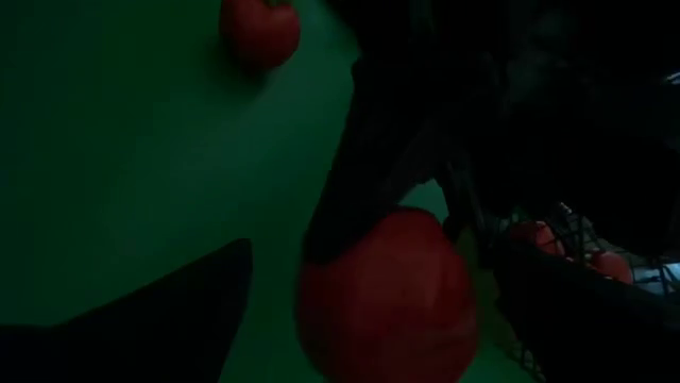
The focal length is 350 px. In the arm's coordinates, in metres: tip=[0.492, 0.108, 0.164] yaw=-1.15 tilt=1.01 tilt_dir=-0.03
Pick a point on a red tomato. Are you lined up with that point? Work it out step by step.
Red tomato: pixel (388, 317)
Where the gripper would land if it went straight down: (365, 256)
Gap right in the picture ≈ 0.011 m
Gap up in the picture ≈ -0.018 m
Picture right, in the arm's axes = (cos(yaw), sin(yaw)) = (cos(-1.15), sin(-1.15)) = (0.408, -0.913)
Picture up, in the arm's axes = (-sin(yaw), cos(yaw)) = (0.913, 0.408)
Move = gap right · picture right + gap up · picture up = 0.011 · (0.408, -0.913) + (-0.018) · (0.913, 0.408) = (-0.012, -0.017) m
Target = tip + move = (0.492, 0.108) + (-0.012, -0.017) = (0.480, 0.091) m
Length of the move = √((-0.012)² + (-0.017)²) = 0.021 m
Lined up (within 0.02 m)? 0.021 ≥ 0.02, so no
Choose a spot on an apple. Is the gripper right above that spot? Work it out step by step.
Apple: pixel (258, 25)
Where the gripper would land if it went straight down: (365, 256)
Gap right in the picture ≈ -0.023 m
Gap up in the picture ≈ 0.216 m
Picture right, in the arm's axes = (cos(yaw), sin(yaw)) = (cos(-1.15), sin(-1.15)) = (0.408, -0.913)
Picture up, in the arm's axes = (-sin(yaw), cos(yaw)) = (0.913, 0.408)
Move = gap right · picture right + gap up · picture up = -0.023 · (0.408, -0.913) + 0.216 · (0.913, 0.408) = (0.188, 0.109) m
Target = tip + move = (0.492, 0.108) + (0.188, 0.109) = (0.680, 0.217) m
Length of the move = √(0.188² + 0.109²) = 0.217 m
Lined up (within 0.02 m)? 0.217 ≥ 0.02, so no
